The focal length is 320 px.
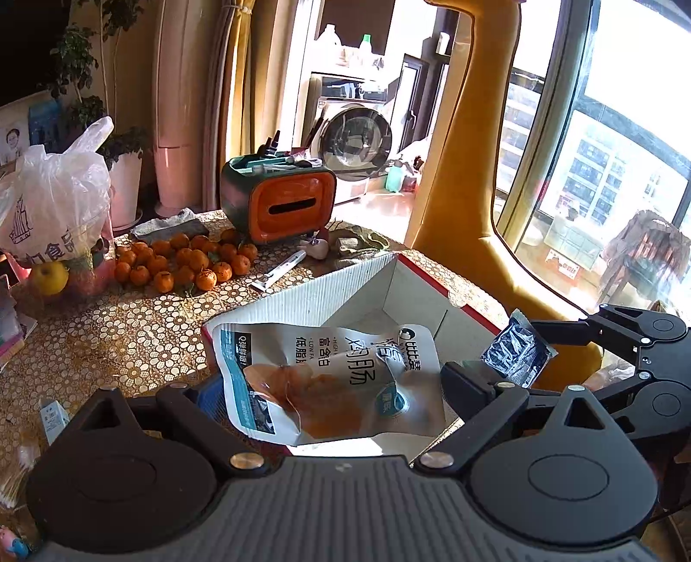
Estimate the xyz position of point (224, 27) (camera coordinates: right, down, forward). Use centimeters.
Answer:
(-50.2, -110.7, 97.5)

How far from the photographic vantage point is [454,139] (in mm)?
664

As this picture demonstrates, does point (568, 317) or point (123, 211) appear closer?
point (568, 317)

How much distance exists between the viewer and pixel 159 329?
399 mm

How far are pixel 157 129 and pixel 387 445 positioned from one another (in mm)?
1649

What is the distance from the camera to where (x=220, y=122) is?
1230 millimetres

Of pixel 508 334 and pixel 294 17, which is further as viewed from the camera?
pixel 294 17

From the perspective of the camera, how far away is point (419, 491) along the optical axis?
5.0 centimetres

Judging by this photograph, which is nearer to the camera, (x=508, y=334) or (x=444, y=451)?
(x=444, y=451)

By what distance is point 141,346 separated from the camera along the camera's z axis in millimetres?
369

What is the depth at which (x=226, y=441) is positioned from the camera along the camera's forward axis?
65 mm

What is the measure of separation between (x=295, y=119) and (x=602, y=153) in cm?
192.9

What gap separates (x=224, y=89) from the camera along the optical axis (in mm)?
1143

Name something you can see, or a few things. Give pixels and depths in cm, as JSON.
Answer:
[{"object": "dark blue shiny packet", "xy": [516, 349], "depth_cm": 19.4}]

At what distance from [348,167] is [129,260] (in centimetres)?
165.5

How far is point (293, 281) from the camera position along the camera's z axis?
529 mm

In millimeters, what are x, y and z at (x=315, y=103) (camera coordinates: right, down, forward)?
(-135, -940, 1466)

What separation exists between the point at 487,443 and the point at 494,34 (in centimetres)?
79.5
